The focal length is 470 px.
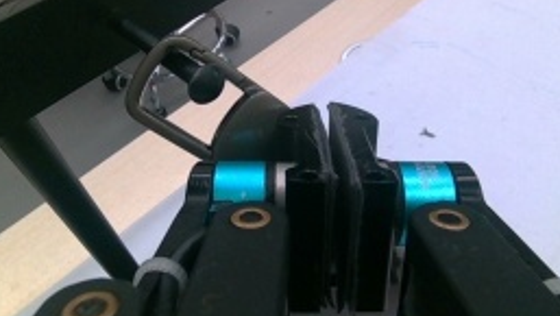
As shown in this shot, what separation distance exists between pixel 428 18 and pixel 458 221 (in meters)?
0.354

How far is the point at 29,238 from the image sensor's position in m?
0.311

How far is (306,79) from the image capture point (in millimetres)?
376

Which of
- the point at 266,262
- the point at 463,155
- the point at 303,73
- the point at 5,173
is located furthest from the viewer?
the point at 5,173

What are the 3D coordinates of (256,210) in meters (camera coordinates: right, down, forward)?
(-0.004, 0.008, 0.076)

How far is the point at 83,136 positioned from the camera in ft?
4.302

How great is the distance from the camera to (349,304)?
0.089 m

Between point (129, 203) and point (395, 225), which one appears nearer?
point (395, 225)

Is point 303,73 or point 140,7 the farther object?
point 303,73

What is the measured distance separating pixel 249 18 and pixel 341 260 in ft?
5.124

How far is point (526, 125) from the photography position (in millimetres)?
325

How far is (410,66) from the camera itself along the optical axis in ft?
1.178

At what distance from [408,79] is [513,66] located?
8.1 cm

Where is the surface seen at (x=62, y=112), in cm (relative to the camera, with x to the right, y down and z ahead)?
(-64.1, -13.6, 138.0)

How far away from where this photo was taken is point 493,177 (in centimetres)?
30.1

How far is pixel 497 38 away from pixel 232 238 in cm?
36.7

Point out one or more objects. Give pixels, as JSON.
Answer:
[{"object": "metal ring", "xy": [171, 94]}]

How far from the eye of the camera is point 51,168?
0.141 meters
